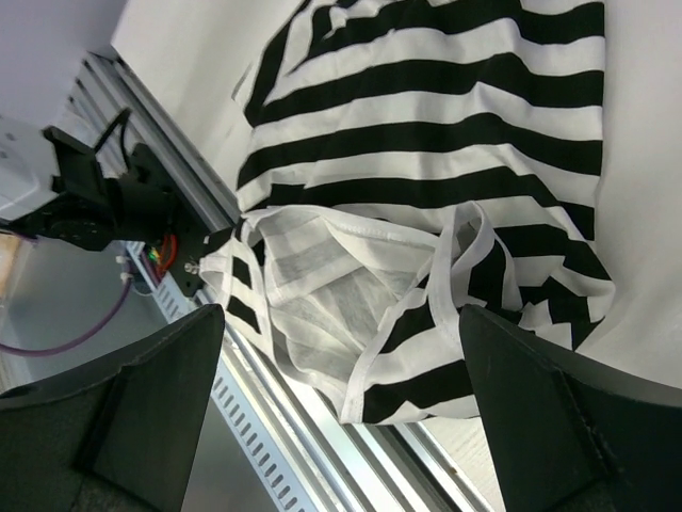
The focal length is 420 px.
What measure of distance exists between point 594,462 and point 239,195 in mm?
340

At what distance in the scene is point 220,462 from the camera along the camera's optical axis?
0.414 m

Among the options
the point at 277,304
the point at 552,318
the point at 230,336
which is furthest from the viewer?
the point at 230,336

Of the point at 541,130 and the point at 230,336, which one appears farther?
the point at 230,336

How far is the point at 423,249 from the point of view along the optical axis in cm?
27.4

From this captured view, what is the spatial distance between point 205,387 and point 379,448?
8.73 inches

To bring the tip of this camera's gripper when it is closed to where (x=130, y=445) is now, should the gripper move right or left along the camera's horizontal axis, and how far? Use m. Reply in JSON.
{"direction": "left", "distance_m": 0.043}

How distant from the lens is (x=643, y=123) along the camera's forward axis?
23.1 centimetres

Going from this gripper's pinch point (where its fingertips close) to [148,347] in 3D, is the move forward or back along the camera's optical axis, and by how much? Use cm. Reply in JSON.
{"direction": "back", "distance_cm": 4.6}

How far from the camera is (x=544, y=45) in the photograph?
25.1 cm

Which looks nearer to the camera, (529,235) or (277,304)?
(529,235)

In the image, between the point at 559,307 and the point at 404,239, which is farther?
the point at 404,239

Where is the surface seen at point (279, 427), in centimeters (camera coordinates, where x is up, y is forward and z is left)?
(-14.8, 37.1, 5.8)

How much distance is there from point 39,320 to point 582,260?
75.2cm

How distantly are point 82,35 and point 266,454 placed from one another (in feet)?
1.955

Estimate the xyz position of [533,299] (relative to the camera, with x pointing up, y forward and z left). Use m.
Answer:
(-0.023, 0.253, -0.114)

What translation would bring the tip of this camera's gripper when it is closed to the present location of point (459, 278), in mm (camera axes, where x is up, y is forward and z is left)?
(10, 72, -62)

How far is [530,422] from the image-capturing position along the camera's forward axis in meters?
0.096

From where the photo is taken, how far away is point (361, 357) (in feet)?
0.775

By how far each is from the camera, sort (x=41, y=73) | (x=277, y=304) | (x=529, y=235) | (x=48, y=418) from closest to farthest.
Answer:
(x=48, y=418) < (x=529, y=235) < (x=277, y=304) < (x=41, y=73)

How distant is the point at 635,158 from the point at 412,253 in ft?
0.450

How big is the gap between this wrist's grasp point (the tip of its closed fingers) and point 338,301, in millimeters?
149

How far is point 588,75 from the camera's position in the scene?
236 mm

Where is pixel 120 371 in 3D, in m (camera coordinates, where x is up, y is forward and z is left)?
(-0.024, 0.088, 0.048)

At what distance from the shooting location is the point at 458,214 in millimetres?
243

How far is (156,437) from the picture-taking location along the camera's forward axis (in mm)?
98
